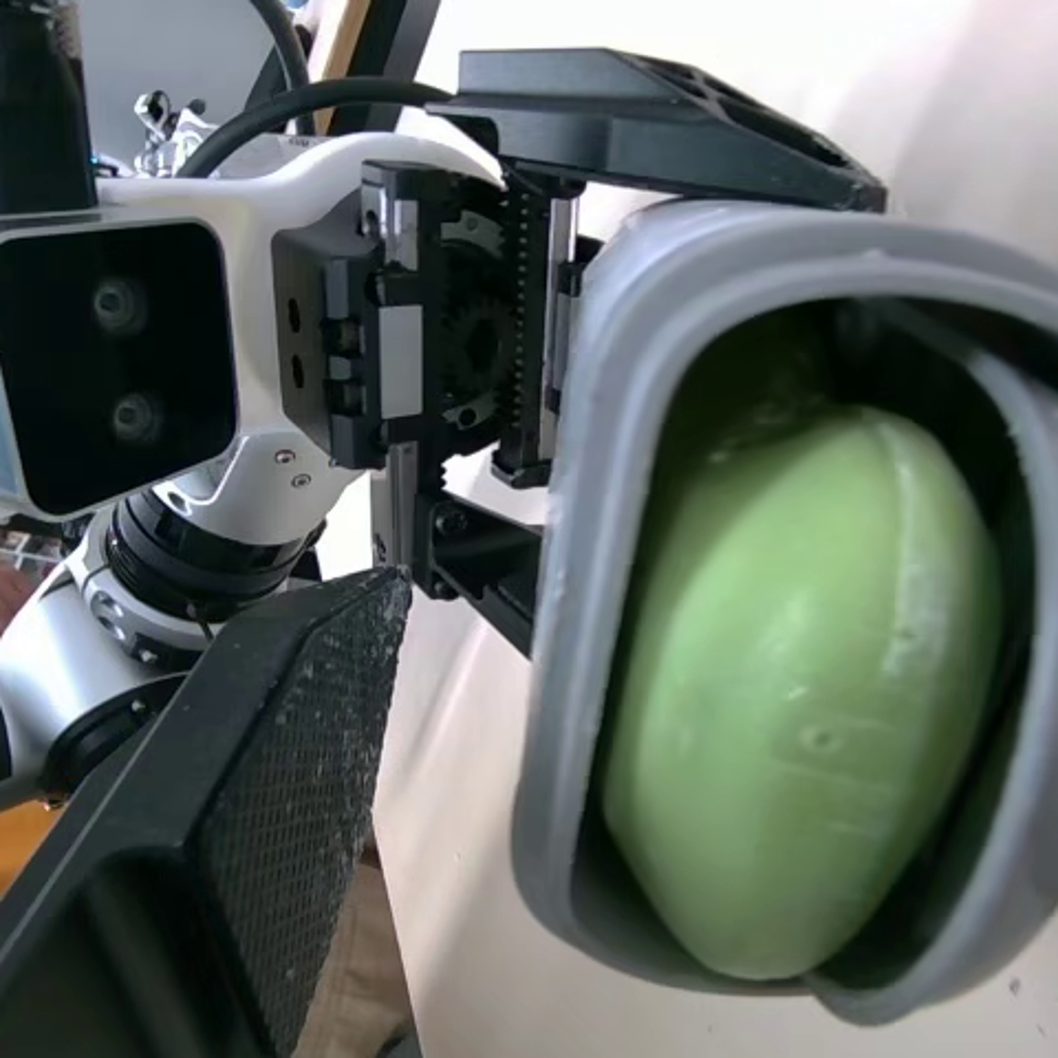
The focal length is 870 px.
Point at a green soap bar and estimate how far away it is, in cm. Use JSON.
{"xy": [805, 655], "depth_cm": 5.1}
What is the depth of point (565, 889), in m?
0.060
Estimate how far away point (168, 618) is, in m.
0.285
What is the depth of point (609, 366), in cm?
5.4
